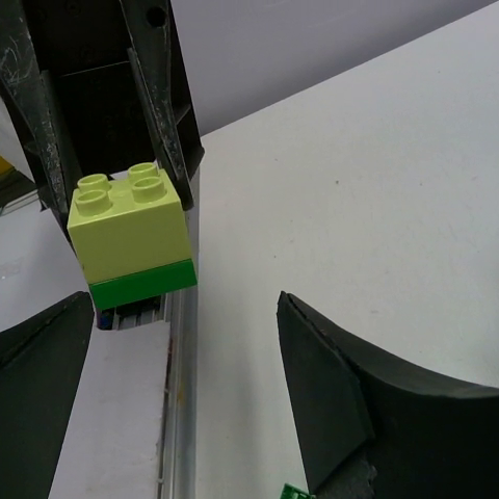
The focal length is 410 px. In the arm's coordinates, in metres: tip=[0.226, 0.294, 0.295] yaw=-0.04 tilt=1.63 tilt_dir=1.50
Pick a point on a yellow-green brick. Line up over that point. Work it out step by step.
Yellow-green brick: pixel (126, 224)
Where the gripper would land: (184, 300)
Offset right in the image: about 0.007 m (as if seen from straight overhead; perspective puts the point's pixel left of the landing spot)
Offset up in the image: about -0.008 m (as if seen from straight overhead; perspective puts the point's pixel above the landing spot)
Image right, in the arm's axes = (cos(yaw), sin(yaw)) = (cos(-0.04), sin(-0.04)) = (0.999, -0.040)
Image up, in the arm's axes = (-sin(yaw), cos(yaw)) = (0.040, 0.999)
Move = offset right * image right + offset up * image up = 0.007 * (0.999, -0.040) + (-0.008) * (0.040, 0.999) = (0.007, -0.008) m
Target = tip + move = (0.226, 0.294) + (0.007, -0.008) = (0.233, 0.286) m
Distance to move = sqrt(0.007^2 + (-0.008)^2) = 0.011 m
Lined up to begin with (within 0.02 m)? 0.011 < 0.02, so yes
